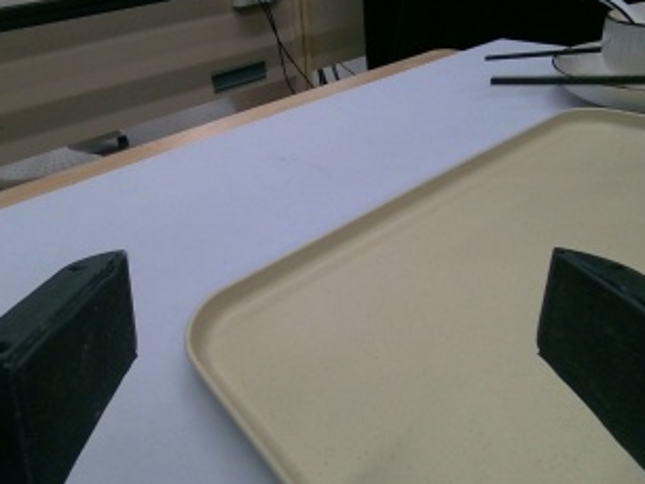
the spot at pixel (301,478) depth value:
15.8 cm.
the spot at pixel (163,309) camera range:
23.4 cm.
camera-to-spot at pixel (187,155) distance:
40.2 cm.
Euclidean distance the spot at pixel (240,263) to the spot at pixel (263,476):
12.8 cm.
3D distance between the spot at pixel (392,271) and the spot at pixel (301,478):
12.0 cm.
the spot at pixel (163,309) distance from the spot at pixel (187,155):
20.6 cm.
